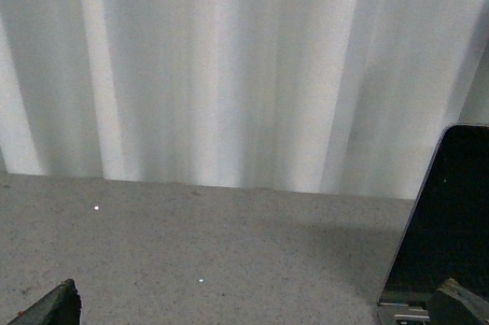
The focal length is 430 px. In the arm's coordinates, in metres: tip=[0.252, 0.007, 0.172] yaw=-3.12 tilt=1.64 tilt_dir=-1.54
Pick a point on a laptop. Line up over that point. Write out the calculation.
Laptop: pixel (486, 221)
Spot straight below the gripper: below the image
Gap right in the image ≈ 0.229 m
Gap up in the image ≈ 0.247 m
Image right, in the arm's axes = (cos(yaw), sin(yaw)) = (cos(-3.12), sin(-3.12)) = (-1.000, -0.022)
Image up, in the arm's axes = (-sin(yaw), cos(yaw)) = (0.022, -1.000)
Move = gap right · image right + gap up · image up = 0.229 · (-1.000, -0.022) + 0.247 · (0.022, -1.000) = (-0.224, -0.252) m
New position = tip + move = (0.252, 0.007) + (-0.224, -0.252) = (0.028, -0.245) m
Length of the move = √((-0.224)² + (-0.252)²) = 0.337 m
Lined up before the move (within 0.02 m)? 0.337 ≥ 0.02, so no
